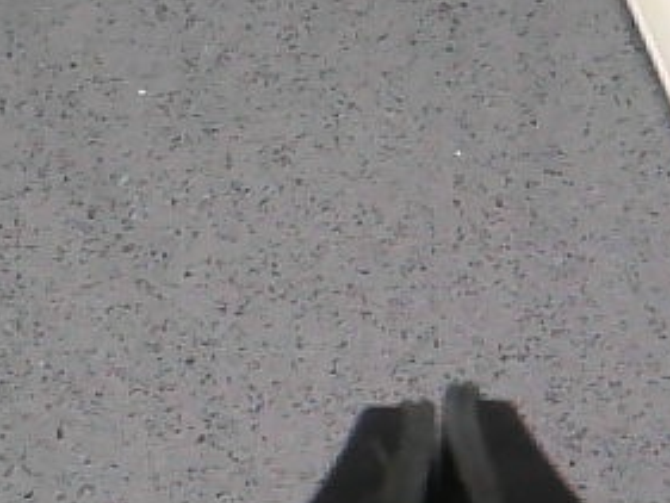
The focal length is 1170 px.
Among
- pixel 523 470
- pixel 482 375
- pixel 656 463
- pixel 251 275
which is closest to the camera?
pixel 523 470

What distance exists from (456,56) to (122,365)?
0.177 metres

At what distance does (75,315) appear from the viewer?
0.431 metres

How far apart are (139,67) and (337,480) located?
40.7 cm

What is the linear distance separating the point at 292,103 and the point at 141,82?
0.216 feet

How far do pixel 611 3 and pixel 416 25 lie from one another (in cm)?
8.1

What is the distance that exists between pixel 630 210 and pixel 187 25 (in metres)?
0.208

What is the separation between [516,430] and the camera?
0.378 feet

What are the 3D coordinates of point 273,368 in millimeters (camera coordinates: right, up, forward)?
(-21, -40, 405)

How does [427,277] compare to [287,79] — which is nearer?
[427,277]

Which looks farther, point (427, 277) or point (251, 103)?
point (251, 103)

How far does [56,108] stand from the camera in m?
0.489

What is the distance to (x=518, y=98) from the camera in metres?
0.448

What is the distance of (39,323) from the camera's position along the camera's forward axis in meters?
0.433

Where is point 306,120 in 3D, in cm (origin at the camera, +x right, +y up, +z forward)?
(-1.1, 5.2, 46.1)

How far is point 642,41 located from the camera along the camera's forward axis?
1.484 feet

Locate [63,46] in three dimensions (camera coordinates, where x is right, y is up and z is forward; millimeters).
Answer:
(-115, 87, 508)

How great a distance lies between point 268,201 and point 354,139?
0.042m

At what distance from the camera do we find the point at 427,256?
417mm

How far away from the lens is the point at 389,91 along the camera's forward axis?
18.18 inches

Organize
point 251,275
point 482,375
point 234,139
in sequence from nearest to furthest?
point 482,375, point 251,275, point 234,139

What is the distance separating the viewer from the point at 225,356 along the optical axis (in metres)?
0.410

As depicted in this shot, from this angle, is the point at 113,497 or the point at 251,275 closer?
the point at 113,497
